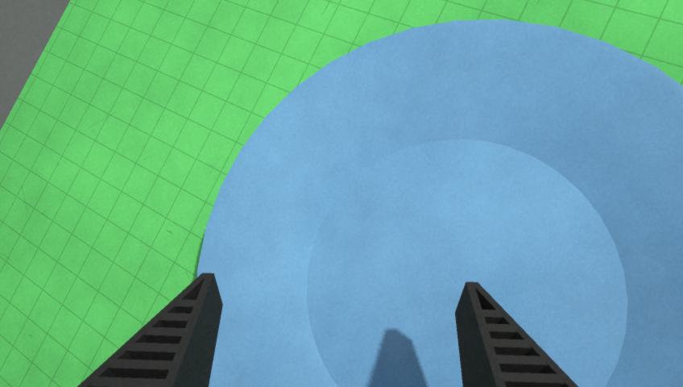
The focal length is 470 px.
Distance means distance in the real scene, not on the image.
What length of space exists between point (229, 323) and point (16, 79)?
482 millimetres

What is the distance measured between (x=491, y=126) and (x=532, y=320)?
0.067m

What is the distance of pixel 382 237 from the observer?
6.77 inches

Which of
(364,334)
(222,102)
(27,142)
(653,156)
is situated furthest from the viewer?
(27,142)

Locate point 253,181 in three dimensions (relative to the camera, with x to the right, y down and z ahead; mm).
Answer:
(-34, -5, 182)

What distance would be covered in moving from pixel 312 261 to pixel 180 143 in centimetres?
8.6

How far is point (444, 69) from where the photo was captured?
0.169m

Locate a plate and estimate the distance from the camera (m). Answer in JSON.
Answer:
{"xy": [450, 201], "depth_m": 0.167}

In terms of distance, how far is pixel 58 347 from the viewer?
8.30 inches

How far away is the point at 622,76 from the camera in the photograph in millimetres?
148

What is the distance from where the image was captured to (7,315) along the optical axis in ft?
0.732

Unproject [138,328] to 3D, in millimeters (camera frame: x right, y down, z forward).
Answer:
(-87, 58, 200)

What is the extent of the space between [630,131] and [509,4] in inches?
2.64

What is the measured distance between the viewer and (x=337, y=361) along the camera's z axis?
168 millimetres

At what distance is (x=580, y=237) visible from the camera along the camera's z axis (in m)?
0.152

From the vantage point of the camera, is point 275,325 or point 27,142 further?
point 27,142

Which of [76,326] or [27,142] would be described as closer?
[76,326]

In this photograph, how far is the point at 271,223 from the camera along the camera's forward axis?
0.588 feet
